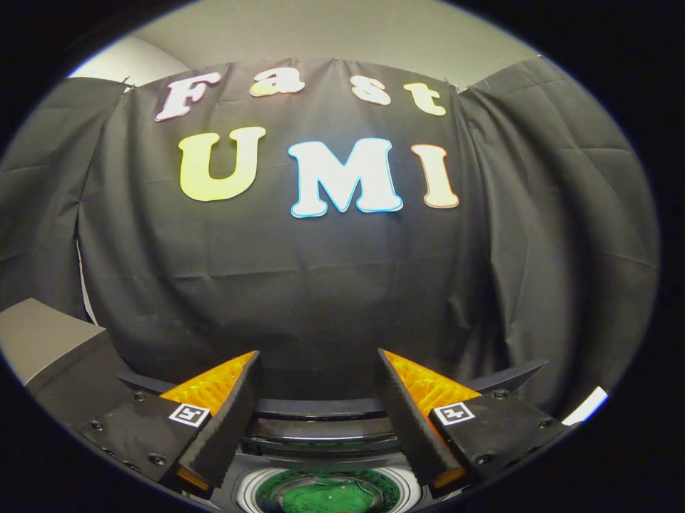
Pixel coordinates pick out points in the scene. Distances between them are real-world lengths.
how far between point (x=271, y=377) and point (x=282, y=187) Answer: 74.4 cm.
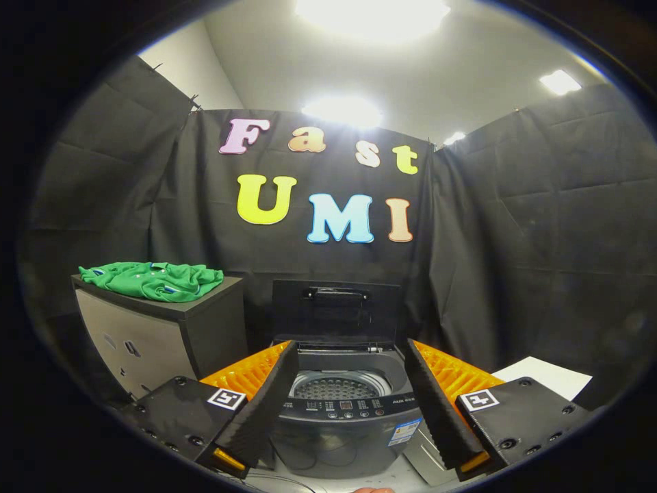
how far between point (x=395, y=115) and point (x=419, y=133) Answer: 29.0 cm.
